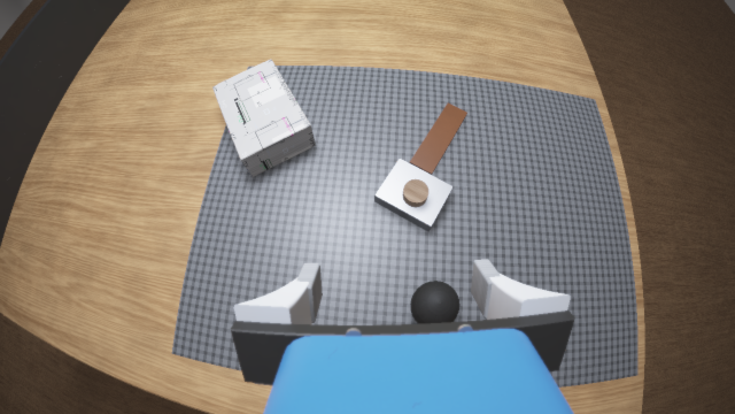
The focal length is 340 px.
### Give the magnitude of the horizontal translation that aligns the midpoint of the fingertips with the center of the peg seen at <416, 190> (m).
0.112

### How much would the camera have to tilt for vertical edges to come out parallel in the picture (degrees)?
67

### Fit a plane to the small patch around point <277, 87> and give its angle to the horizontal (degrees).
0

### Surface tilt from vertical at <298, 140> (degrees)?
0

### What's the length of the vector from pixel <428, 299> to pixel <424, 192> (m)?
0.102

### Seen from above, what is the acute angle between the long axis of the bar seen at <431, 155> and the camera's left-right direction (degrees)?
58

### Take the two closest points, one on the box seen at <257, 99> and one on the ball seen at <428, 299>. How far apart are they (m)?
0.187

